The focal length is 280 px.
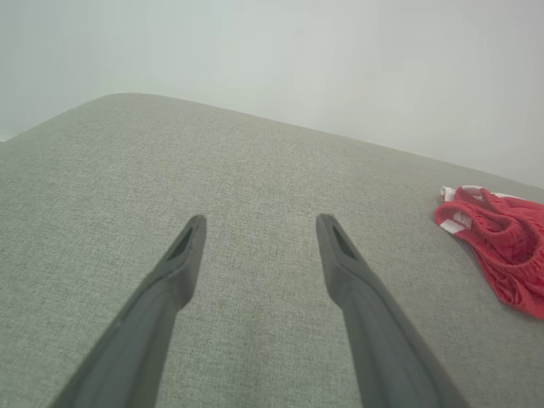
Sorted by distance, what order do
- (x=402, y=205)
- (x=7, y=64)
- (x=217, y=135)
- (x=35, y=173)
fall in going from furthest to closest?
(x=7, y=64)
(x=217, y=135)
(x=402, y=205)
(x=35, y=173)

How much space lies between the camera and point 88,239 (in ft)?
0.67

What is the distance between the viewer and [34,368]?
13.8 centimetres

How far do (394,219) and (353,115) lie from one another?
16.85 inches

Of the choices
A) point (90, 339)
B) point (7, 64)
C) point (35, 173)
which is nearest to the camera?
point (90, 339)

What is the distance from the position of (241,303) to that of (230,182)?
0.436ft

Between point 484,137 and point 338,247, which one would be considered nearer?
point 338,247

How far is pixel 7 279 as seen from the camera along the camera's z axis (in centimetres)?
16.9

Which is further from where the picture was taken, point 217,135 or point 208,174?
point 217,135

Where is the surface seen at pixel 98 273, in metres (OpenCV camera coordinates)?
(-0.122, 0.049, 0.186)

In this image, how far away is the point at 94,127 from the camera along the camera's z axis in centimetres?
34.1

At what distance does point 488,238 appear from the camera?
0.853 ft

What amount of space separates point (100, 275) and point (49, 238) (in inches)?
2.19

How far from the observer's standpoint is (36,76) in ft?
2.10

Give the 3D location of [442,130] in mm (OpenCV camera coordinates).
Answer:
(393, -170, 654)

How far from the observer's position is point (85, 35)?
592 mm

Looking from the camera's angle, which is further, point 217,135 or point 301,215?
point 217,135

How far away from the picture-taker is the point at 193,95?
64.9cm

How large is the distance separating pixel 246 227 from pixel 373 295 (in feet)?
0.57

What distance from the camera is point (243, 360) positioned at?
166 millimetres

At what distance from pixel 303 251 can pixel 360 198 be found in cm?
11.1

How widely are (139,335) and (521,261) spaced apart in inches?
12.56

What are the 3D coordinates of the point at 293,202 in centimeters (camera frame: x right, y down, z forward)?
(2.2, -0.1, 27.6)
